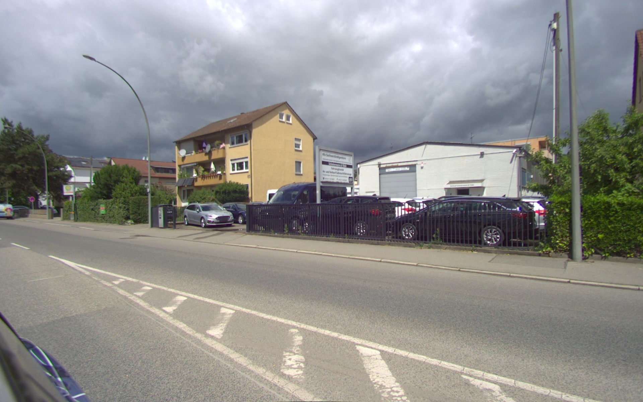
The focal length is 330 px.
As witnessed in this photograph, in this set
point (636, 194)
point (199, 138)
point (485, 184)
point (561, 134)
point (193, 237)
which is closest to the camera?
point (636, 194)

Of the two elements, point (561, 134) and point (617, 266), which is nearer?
point (617, 266)

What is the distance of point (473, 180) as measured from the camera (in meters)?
28.8

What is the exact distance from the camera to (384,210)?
11362mm

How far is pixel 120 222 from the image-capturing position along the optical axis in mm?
24974

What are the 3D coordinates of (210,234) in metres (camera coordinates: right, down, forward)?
(-5.35, 1.70, 16.90)

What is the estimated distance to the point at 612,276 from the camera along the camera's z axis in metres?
6.40

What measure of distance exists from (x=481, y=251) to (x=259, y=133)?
2821 cm

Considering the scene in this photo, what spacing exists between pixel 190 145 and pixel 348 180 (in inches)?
1221

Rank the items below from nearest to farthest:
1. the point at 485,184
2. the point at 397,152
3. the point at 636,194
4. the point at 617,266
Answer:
1. the point at 617,266
2. the point at 636,194
3. the point at 485,184
4. the point at 397,152

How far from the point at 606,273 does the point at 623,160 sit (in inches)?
108

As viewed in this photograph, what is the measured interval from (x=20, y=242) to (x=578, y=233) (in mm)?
20104

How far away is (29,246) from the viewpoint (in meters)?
12.8

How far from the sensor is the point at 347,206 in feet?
40.5

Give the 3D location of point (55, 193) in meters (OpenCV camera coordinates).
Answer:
(-36.16, -0.92, 46.36)

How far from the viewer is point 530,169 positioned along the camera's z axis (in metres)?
31.0

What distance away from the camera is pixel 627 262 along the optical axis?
7.38 meters

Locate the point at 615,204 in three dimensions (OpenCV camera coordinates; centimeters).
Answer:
(672, 9, 751)

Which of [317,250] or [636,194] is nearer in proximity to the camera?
[636,194]

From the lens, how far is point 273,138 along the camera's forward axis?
3595cm

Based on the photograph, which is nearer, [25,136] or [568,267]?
[568,267]

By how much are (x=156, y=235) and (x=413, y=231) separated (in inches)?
540

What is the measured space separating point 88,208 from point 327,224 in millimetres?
26260
